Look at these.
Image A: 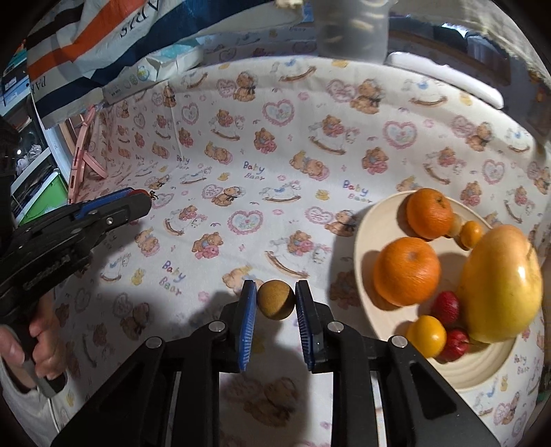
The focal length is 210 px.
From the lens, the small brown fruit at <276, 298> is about 11.5 cm away.
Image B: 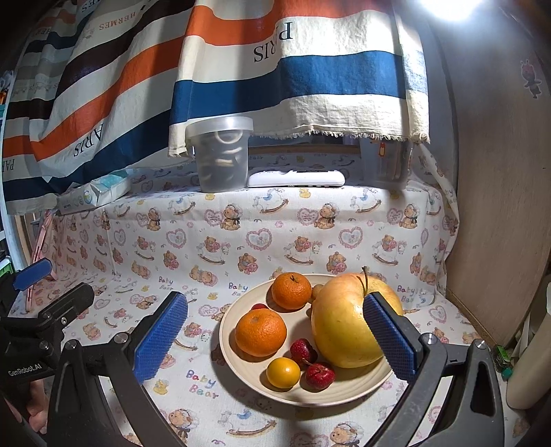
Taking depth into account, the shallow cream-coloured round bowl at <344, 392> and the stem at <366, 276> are 10.8 cm apart.
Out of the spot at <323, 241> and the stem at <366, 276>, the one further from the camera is the spot at <323, 241>.
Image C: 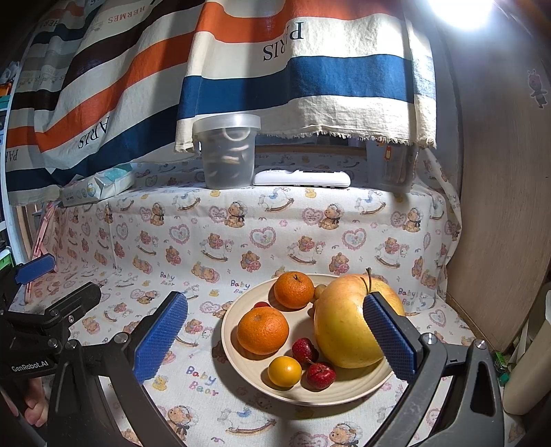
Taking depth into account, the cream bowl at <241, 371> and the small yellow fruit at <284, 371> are 3.6 cm apart.
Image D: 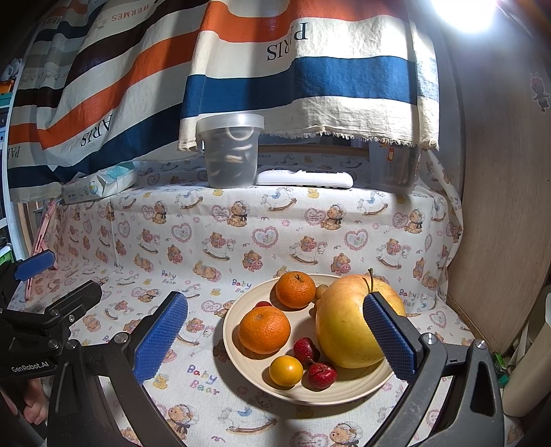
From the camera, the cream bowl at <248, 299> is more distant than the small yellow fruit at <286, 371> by 10.8 cm.
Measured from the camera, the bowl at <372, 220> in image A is 17.0 cm away.
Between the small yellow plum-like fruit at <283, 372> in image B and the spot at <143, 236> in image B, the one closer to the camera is the small yellow plum-like fruit at <283, 372> in image B.
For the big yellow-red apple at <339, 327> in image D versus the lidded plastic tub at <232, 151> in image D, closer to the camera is the big yellow-red apple.
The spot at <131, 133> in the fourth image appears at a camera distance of 29.1 cm.
